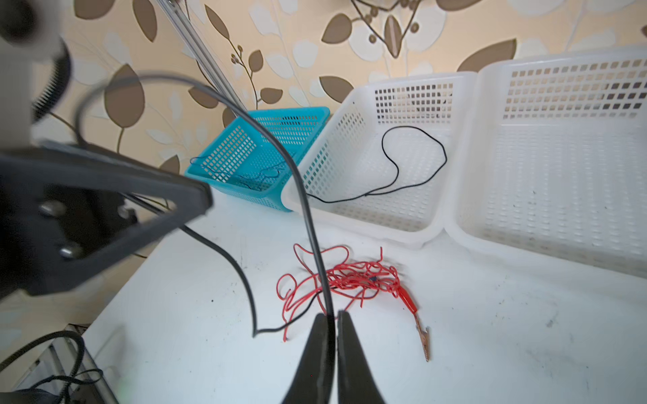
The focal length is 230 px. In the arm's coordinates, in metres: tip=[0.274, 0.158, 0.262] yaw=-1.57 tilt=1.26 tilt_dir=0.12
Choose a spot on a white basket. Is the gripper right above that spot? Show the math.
White basket: pixel (344, 166)
Going straight down, the gripper lands at: (329, 325)
Error right in the picture ≈ -0.039 m (measured parallel to the ground, though from here the point appears right of the landing spot)
Error up in the picture ≈ 0.367 m
Picture right, in the arm's axes = (cos(yaw), sin(yaw)) = (cos(-1.57), sin(-1.57)) = (0.001, -1.000)
Picture up, in the arm's axes = (-sin(yaw), cos(yaw)) = (1.000, 0.001)
Move = error right × picture right + error up × picture up = -0.039 × (0.001, -1.000) + 0.367 × (1.000, 0.001) = (0.367, 0.039) m
New position = tip + move = (0.274, 0.158) + (0.367, 0.039) = (0.641, 0.197) m
Distance to move = √(0.367² + 0.039²) = 0.369 m
Lined up (within 0.02 m)? 0.369 ≥ 0.02, so no
